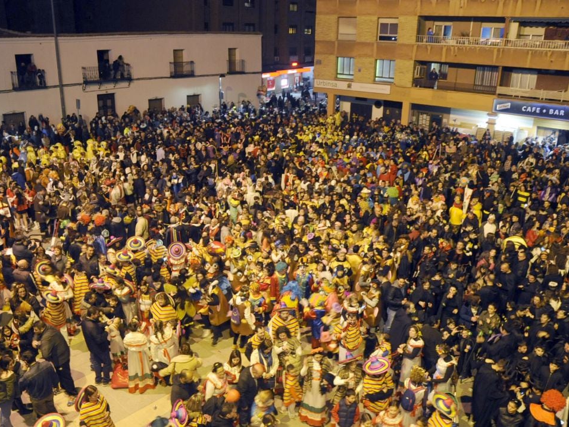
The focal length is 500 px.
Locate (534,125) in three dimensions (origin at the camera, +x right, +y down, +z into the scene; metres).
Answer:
(13.21, -4.65, 26.35)

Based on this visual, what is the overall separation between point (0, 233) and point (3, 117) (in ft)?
55.3

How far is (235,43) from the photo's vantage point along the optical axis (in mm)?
37685

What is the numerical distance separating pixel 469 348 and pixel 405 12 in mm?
24887

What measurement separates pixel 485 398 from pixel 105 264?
7.69 metres

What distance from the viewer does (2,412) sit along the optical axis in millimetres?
7521

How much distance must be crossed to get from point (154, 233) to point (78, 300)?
10.3ft

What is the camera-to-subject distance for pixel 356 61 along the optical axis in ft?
105

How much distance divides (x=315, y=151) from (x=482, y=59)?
13590mm

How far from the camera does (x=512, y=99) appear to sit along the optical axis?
85.4 feet

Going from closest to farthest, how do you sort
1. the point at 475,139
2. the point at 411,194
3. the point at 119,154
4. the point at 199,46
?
the point at 411,194 → the point at 119,154 → the point at 475,139 → the point at 199,46

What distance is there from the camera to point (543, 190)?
51.7 feet

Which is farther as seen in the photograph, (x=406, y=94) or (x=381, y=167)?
(x=406, y=94)

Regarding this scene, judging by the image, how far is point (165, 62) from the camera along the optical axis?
34.2 m

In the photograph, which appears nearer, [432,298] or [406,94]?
[432,298]

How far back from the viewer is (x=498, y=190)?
15.9 meters

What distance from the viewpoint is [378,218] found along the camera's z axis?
13267 millimetres

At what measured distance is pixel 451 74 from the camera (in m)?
29.4

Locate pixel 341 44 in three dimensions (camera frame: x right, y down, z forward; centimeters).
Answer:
(375, -1103, 3244)

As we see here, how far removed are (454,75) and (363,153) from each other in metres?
13.6

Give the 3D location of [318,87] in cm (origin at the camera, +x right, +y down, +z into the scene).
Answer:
(234, -875, 3462)

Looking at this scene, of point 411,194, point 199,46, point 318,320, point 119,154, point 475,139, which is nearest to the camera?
point 318,320

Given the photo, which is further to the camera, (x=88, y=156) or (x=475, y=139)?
(x=475, y=139)
